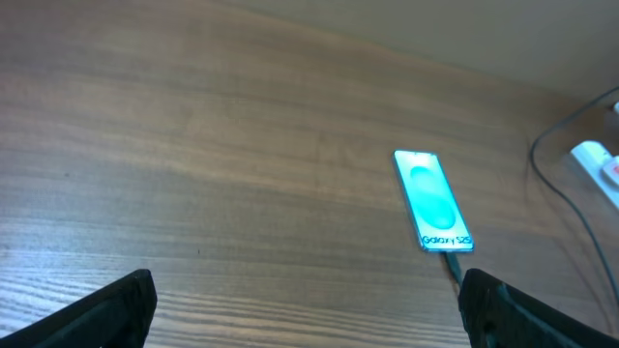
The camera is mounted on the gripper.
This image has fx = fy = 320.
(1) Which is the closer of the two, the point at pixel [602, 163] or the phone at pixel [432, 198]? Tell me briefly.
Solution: The phone, it seems.
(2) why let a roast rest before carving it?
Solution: Resting helps the meat hold on to its juices when it's cut.
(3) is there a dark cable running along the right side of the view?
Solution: Yes, there is.
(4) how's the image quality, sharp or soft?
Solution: It's fairly soft and low-resolution, with fine detail blurred.
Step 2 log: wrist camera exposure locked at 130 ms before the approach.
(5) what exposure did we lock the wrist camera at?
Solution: 130 ms
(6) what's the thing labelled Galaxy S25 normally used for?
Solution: It looks like a phone, normally used for calls, messages and apps.
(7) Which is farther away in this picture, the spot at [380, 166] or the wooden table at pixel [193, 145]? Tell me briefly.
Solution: The spot at [380, 166] lies farther out.
